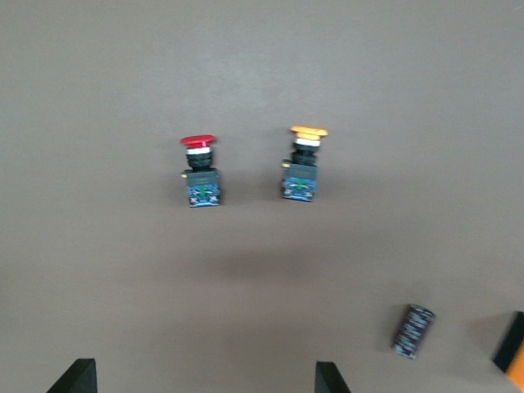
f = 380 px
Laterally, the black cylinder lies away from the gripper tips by 9 in to the right.
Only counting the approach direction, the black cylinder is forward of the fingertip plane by 11 in.
